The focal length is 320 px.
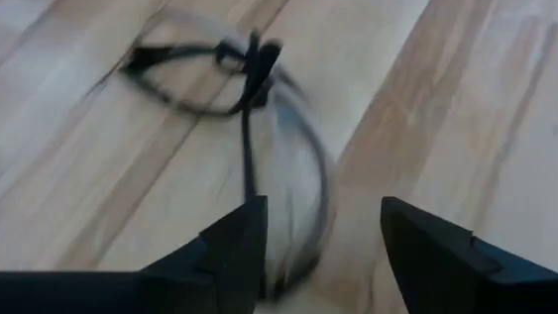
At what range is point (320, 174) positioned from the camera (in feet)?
0.467

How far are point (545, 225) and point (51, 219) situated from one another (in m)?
0.219

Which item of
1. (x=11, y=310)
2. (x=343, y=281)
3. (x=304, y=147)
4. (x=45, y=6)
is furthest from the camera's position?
(x=45, y=6)

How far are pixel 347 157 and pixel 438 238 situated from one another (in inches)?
2.94

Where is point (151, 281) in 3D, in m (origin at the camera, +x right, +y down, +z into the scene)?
(-0.014, 0.014, 0.037)

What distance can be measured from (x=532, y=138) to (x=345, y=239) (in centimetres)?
9.0

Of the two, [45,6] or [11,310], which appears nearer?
[11,310]

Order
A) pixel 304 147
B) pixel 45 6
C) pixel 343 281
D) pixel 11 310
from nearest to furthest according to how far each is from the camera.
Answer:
pixel 11 310, pixel 343 281, pixel 304 147, pixel 45 6

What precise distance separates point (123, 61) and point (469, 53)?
18.6cm

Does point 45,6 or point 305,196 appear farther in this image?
point 45,6

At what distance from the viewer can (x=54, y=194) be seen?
0.167 metres

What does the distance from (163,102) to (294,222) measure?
96 mm

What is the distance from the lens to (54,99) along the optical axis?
190 mm

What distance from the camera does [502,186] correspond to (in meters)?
0.125

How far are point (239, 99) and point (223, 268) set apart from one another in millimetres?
114

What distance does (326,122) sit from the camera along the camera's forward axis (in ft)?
0.494

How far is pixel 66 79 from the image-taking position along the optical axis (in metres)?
0.194

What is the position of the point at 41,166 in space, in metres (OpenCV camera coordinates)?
(-0.126, 0.005, 0.175)

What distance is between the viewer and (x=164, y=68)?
18.2cm

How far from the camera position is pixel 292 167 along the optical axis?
146 mm

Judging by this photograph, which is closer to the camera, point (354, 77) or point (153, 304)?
point (153, 304)

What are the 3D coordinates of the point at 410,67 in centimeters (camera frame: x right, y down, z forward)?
(6.4, -4.3, 15.1)

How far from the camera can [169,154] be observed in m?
0.162
